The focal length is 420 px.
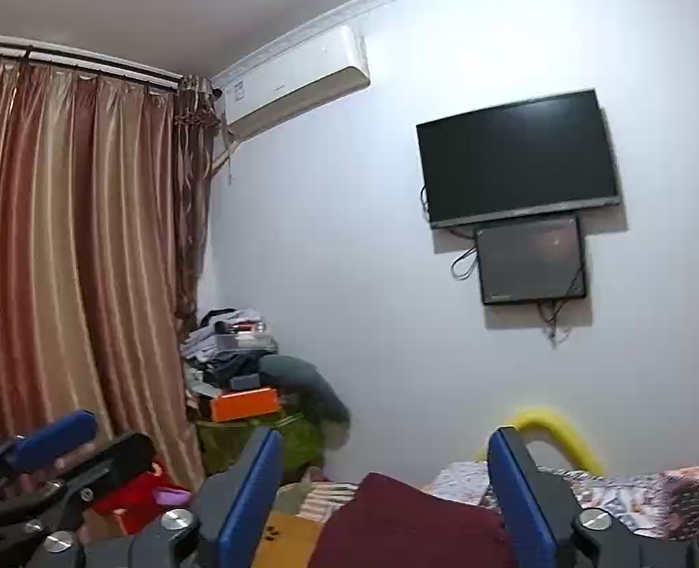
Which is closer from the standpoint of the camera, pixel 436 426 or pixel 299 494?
pixel 299 494

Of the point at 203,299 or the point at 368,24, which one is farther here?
the point at 203,299

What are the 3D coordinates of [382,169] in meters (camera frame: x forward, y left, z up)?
(1.772, -0.138, 0.497)

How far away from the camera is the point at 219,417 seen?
1530mm

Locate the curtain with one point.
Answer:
(9,261)

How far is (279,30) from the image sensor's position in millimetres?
1960

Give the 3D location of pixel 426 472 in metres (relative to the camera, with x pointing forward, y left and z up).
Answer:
(1.668, -0.329, -0.809)

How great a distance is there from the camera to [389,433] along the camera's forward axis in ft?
5.781

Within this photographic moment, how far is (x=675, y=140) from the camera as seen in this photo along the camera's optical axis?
3.710ft

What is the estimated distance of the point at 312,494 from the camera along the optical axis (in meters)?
1.174

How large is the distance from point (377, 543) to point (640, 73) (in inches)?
67.91

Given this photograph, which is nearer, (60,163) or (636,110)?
(636,110)

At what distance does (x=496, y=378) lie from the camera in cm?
151.9

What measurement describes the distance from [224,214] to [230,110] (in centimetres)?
59.1

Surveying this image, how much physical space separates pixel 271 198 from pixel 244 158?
0.338 metres

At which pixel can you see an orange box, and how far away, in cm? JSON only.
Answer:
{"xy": [247, 402], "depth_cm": 156.0}

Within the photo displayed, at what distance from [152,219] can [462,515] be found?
1909 mm

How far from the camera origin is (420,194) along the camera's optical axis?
1681 mm

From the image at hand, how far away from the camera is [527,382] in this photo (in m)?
1.451
